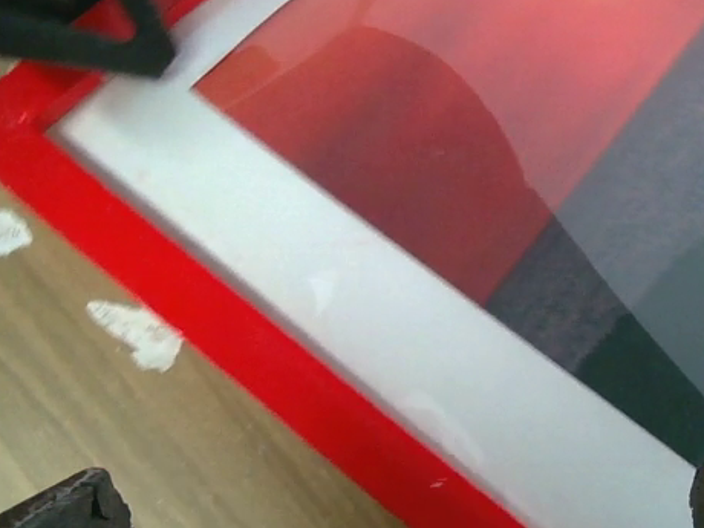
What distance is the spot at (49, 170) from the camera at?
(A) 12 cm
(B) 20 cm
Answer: B
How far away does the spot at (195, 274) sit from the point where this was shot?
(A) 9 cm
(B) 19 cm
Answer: B
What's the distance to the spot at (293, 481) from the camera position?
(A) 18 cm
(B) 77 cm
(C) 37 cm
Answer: A
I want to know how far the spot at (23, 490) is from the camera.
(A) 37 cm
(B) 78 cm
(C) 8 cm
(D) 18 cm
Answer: D
